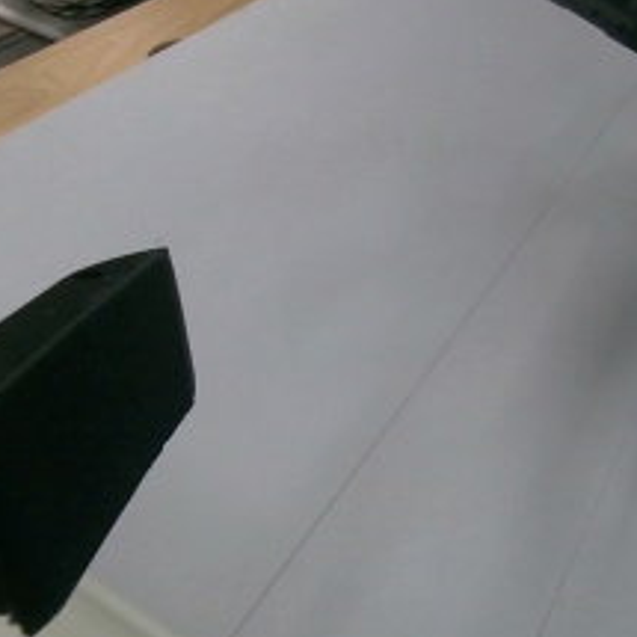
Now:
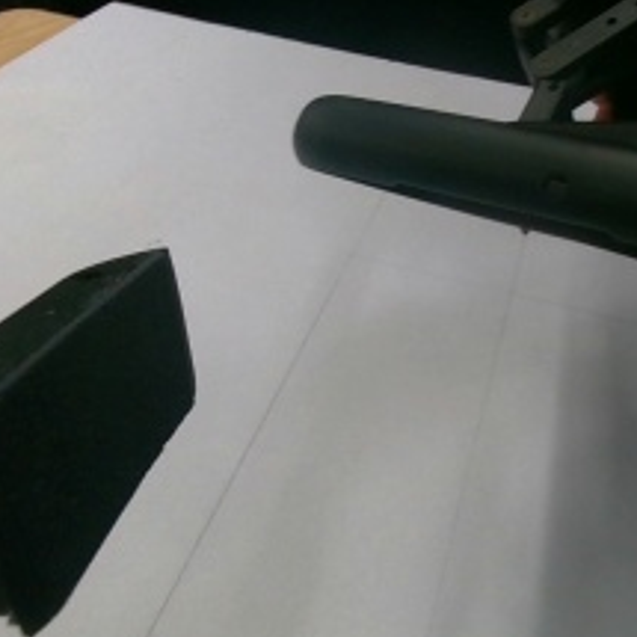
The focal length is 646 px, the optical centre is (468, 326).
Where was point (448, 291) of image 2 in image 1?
out of view
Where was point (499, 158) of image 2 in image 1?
moved
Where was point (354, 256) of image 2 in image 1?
[570, 179]
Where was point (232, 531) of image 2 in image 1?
[451, 376]
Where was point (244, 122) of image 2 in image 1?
[484, 50]
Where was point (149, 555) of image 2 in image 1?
[387, 378]
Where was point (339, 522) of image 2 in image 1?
[537, 389]
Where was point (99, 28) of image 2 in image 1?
out of view
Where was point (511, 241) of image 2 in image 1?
out of view
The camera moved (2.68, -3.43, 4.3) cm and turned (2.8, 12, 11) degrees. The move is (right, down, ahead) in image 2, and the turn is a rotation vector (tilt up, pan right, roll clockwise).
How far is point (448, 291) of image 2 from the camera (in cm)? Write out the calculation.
Same point in image 1: out of view, so can't triangulate
Depth ≈ 35.3 cm
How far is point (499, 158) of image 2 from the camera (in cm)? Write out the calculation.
Same point in image 1: it moved, so can't triangulate
Depth ≈ 9.1 cm
